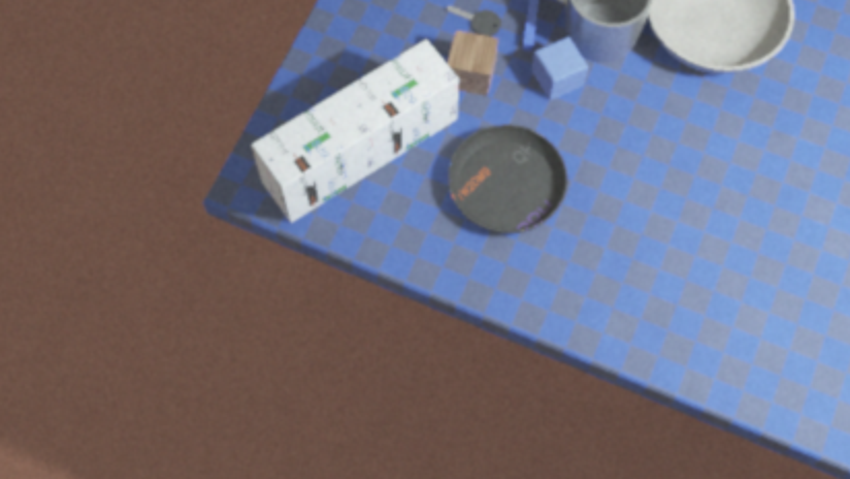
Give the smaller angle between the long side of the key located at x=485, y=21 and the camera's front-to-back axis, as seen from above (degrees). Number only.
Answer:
84
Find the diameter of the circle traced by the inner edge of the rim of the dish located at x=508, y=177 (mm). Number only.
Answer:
99
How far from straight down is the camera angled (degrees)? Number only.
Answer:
23
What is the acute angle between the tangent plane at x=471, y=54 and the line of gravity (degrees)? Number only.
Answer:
90
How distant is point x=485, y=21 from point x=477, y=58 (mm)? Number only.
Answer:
71
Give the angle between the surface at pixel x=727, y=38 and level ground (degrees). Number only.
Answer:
0
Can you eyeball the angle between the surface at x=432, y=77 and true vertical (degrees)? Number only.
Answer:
89
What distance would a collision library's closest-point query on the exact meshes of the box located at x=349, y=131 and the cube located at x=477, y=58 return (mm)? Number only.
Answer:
11
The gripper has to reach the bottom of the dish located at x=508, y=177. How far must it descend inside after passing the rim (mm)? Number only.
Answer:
15
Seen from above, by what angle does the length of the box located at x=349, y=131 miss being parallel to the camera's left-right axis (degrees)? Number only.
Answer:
35
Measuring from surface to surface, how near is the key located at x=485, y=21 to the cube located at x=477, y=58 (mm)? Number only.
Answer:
23
